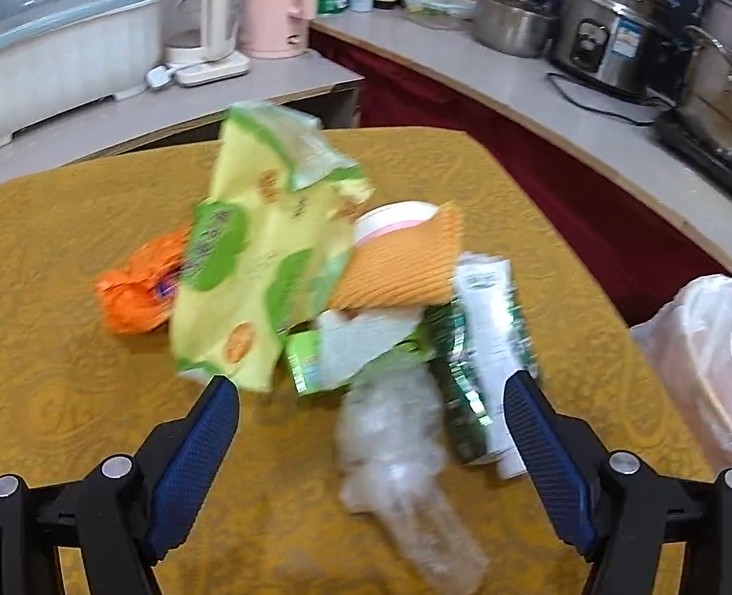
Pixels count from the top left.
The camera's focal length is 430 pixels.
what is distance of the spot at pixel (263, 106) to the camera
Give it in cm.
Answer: 21.6 centimeters
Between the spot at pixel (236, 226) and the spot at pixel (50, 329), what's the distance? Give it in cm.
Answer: 19.8 centimeters
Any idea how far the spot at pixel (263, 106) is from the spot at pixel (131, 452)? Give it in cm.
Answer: 22.5 centimeters
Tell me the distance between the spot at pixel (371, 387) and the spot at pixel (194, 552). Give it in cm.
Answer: 14.3 centimeters
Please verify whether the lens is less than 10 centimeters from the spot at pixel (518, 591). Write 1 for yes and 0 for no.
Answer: 0
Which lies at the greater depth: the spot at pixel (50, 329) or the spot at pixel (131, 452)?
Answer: the spot at pixel (50, 329)
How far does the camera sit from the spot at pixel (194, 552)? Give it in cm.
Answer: 20.1 centimeters
